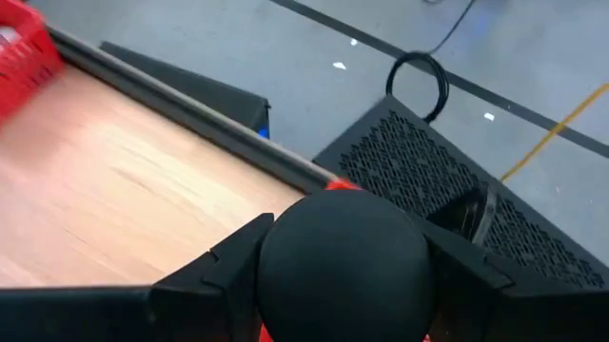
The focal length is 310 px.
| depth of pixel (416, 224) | 0.09 m. |
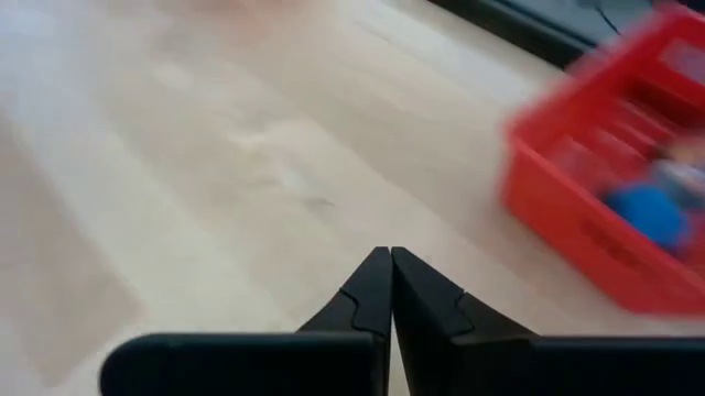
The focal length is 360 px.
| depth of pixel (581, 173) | 0.21 m. |
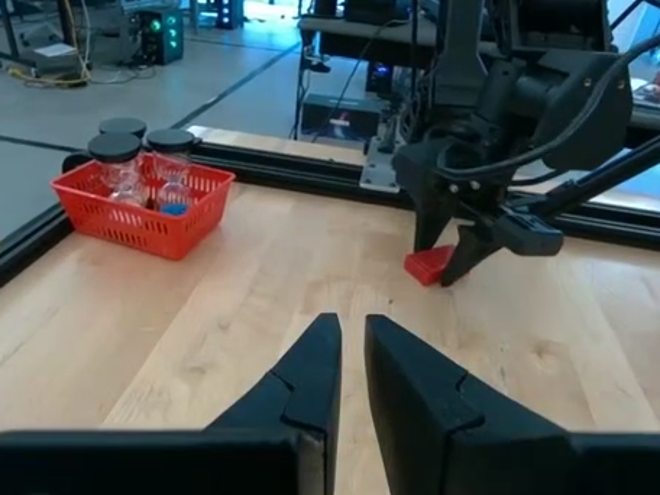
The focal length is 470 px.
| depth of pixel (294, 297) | 0.42 m. |
